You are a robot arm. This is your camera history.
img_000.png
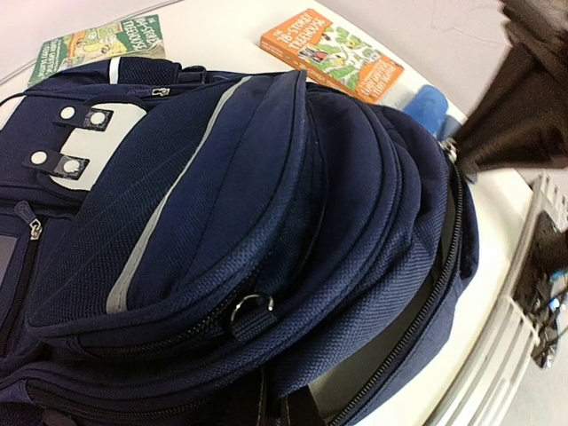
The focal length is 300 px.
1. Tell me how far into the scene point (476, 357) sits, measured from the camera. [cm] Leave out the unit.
26.0
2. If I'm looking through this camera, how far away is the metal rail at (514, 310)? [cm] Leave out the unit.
28.9
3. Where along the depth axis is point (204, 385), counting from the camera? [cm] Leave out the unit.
7.4
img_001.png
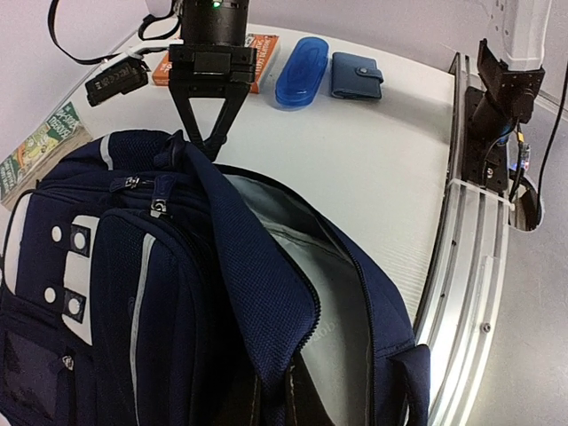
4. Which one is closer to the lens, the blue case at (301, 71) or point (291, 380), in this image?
point (291, 380)
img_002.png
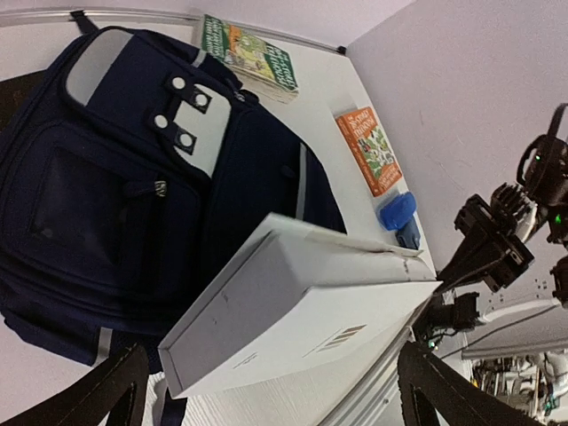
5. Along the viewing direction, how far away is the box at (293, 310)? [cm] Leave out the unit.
13.0
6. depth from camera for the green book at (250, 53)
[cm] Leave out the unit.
49.5
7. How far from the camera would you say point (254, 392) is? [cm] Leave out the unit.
34.9
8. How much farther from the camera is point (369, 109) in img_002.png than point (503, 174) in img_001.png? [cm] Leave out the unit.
37.7
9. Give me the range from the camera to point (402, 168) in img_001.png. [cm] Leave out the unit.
36.7
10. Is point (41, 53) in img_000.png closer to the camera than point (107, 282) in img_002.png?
no
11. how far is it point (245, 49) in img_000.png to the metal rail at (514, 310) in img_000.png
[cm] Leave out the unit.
52.7
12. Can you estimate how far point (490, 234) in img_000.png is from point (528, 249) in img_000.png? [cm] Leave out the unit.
8.1
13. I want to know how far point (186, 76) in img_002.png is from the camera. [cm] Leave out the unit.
31.0
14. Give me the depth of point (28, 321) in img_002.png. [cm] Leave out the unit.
17.1
